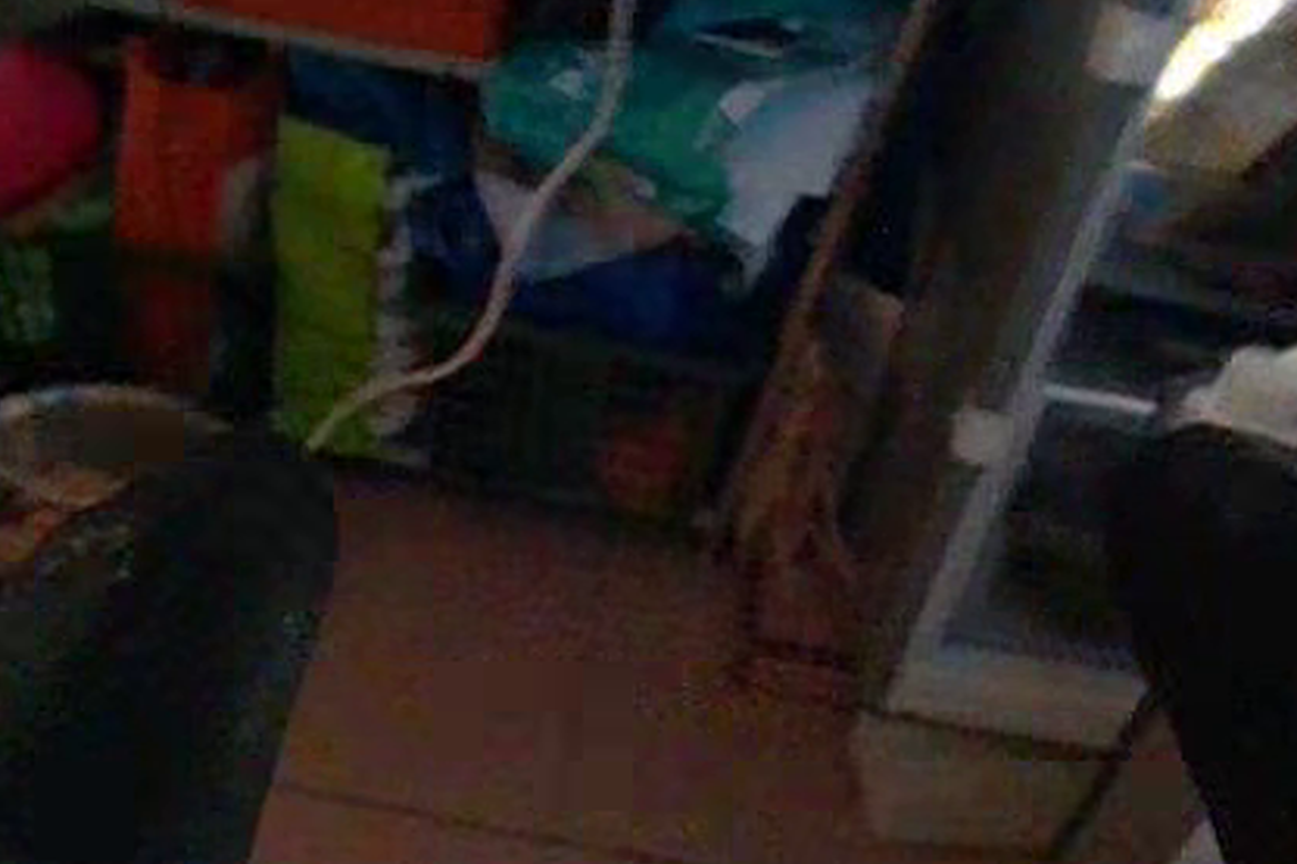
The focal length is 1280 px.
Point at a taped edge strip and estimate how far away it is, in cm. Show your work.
Pixel: (1127, 38)
Edges: (1093, 37), (1168, 59)
Apparent size = √((1168 - 1093)² + (59 - 37)²) = 78 px
True size ≈ 4.1 cm
Depth = focal length × true size / apparent size = 1280 × 4.1 / 78 = 67.3 cm
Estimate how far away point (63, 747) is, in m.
0.062
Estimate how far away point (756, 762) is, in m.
1.001
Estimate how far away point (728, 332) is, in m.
1.001
